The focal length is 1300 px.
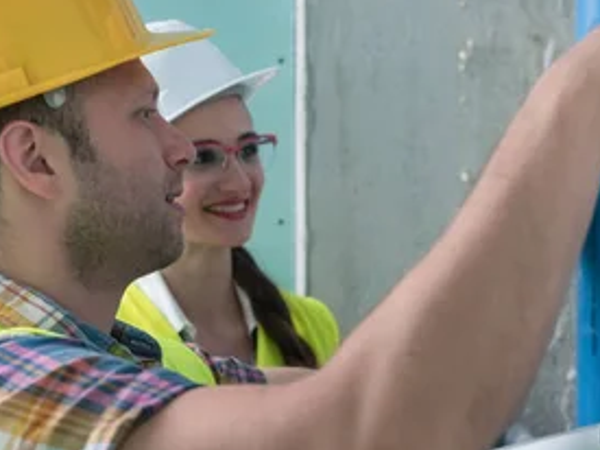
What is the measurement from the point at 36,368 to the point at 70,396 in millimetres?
39

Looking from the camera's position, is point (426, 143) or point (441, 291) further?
point (426, 143)

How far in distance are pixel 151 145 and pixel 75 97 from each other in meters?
0.07

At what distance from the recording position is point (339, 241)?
2.06 metres

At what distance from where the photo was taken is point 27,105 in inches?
39.9

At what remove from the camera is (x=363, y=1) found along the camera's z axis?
2.03 meters

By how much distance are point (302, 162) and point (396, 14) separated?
27 centimetres

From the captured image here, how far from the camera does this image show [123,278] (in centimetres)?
105

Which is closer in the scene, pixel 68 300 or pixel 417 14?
pixel 68 300

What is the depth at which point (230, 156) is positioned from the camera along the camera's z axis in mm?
1897

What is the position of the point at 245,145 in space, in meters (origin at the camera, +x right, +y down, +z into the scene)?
(-0.08, -0.12, 1.92)

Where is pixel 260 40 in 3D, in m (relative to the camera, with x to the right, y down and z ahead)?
(-0.07, -0.32, 2.23)

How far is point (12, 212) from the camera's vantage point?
101 cm

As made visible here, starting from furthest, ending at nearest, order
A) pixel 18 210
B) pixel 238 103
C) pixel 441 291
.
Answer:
pixel 238 103 → pixel 18 210 → pixel 441 291

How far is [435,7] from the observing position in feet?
6.66

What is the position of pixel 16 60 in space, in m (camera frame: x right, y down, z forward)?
(-0.22, -0.13, 1.01)

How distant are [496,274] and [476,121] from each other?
137cm

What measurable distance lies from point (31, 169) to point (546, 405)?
1.21m

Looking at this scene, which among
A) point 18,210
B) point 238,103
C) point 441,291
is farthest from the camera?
point 238,103

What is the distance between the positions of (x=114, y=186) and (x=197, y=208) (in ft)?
2.87

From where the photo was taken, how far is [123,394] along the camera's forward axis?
0.75 meters

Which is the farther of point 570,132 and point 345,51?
point 345,51

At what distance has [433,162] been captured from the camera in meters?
2.04
